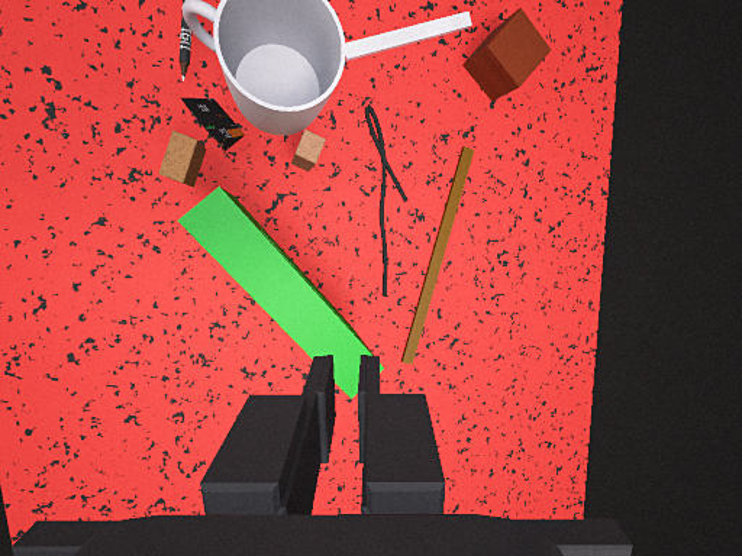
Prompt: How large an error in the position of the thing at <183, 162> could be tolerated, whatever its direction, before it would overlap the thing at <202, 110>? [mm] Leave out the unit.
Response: 13

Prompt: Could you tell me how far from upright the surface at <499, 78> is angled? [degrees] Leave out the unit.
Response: 0

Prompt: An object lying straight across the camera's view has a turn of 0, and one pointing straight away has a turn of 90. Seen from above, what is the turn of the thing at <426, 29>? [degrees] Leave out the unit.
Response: 19

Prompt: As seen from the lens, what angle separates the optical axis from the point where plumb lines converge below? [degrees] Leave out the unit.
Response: 17

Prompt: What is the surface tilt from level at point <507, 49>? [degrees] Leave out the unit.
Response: 0

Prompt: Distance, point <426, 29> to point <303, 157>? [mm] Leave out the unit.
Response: 215

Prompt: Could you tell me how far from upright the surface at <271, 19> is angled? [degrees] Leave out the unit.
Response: 2

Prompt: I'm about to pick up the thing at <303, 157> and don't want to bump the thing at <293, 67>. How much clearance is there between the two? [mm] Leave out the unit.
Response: 7

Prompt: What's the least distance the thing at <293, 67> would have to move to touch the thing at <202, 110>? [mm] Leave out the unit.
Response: 11

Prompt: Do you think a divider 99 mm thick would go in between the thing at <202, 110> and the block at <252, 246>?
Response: No.

